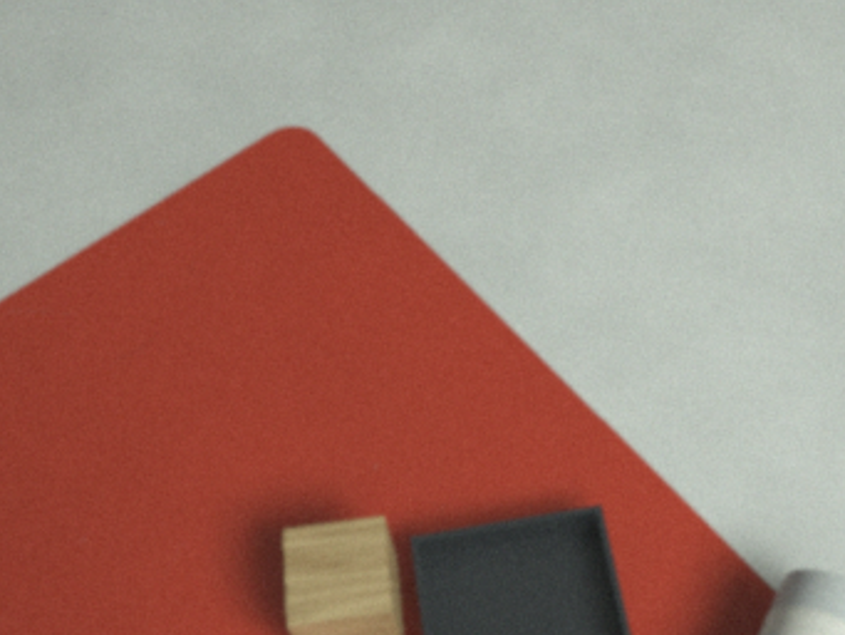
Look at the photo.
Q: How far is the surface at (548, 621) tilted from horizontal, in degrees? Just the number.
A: 0
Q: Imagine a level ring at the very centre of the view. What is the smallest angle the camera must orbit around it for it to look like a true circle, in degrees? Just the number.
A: 34
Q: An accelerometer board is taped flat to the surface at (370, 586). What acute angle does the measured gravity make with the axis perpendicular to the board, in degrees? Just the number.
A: 0
